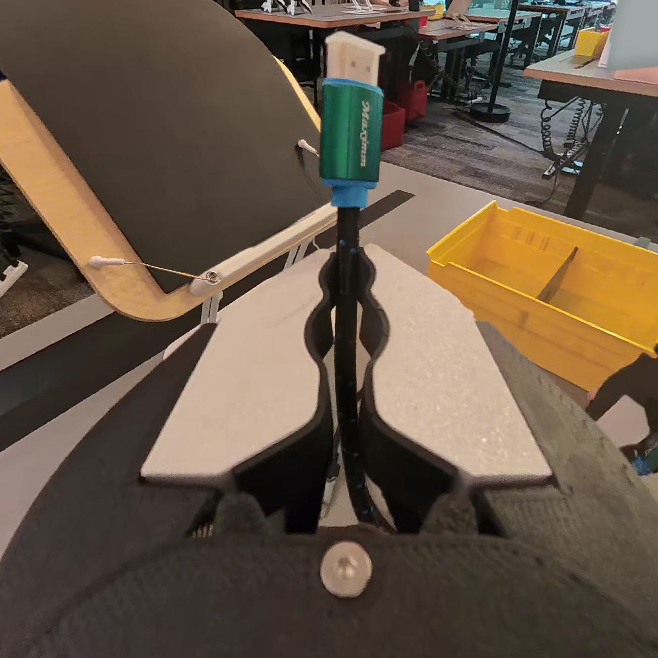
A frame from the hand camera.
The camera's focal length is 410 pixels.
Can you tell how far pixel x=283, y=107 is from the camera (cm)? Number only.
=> 48.0
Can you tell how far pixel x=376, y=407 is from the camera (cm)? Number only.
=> 7.5
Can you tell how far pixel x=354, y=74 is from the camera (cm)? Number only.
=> 11.1
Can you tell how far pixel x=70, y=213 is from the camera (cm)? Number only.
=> 33.4
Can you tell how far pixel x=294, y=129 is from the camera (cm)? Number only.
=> 48.2
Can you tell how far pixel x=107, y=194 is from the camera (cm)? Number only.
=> 34.8
